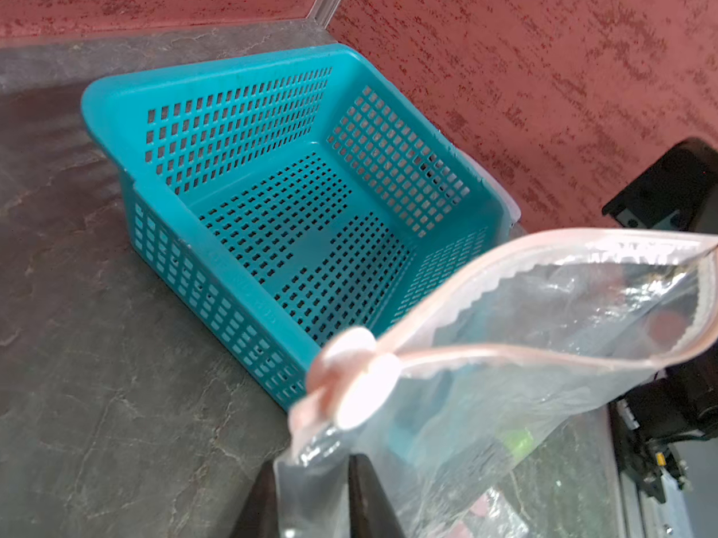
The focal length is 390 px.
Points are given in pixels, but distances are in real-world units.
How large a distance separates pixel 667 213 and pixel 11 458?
38.0 cm

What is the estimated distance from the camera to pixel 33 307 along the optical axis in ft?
0.687

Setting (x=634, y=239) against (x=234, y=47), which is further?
(x=234, y=47)

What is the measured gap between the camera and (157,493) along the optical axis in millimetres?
205

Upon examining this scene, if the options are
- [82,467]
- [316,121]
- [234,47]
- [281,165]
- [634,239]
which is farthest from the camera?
[234,47]

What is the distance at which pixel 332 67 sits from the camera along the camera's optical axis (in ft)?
1.364

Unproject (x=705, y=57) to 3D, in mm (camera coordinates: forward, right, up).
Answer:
(623, 507, 295)

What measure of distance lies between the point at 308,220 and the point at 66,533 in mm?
292

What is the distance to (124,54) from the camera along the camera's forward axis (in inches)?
14.24

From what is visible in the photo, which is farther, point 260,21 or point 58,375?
point 260,21

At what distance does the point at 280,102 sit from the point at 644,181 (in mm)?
287

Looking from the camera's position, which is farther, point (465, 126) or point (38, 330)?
point (465, 126)

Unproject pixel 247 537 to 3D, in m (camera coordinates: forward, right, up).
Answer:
(0.069, -0.020, -0.045)

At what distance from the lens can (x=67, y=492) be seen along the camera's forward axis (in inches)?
7.12

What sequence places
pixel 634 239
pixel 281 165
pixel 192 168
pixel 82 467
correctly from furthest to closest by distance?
1. pixel 281 165
2. pixel 192 168
3. pixel 82 467
4. pixel 634 239

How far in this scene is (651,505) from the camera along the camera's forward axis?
19.77 inches

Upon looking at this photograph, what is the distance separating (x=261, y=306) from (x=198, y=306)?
9.5cm

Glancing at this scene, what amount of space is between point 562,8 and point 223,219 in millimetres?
652

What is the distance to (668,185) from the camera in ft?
0.819

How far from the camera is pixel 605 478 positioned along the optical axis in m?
0.481

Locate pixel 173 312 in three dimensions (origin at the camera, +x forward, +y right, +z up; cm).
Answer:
(26.0, -13.1, -2.9)

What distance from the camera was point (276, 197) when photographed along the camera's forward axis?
15.18 inches

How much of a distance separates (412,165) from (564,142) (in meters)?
0.422
